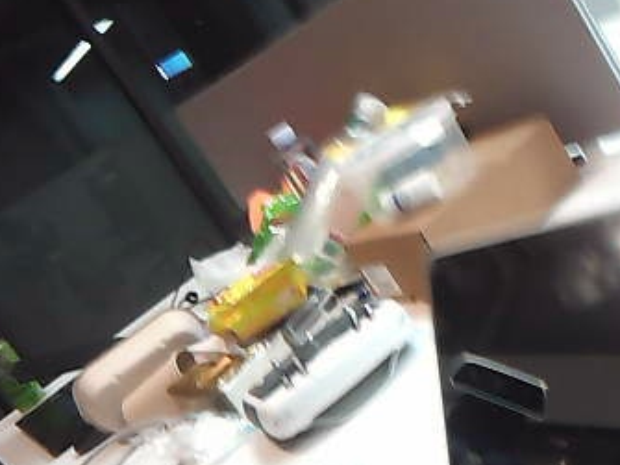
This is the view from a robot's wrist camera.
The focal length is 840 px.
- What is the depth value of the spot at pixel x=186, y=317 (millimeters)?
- From the lens, the spot at pixel x=186, y=317 is about 1196 mm away.
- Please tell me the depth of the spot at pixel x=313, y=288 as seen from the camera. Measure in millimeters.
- The spot at pixel x=313, y=288 is at a depth of 1104 mm.
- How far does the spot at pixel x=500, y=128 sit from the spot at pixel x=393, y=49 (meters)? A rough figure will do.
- The Euclidean distance from the spot at pixel x=393, y=49 to the spot at pixel x=500, y=128 measures 0.20 m.
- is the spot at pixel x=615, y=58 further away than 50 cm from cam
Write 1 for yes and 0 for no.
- 1
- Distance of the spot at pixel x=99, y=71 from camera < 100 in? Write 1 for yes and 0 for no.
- 0
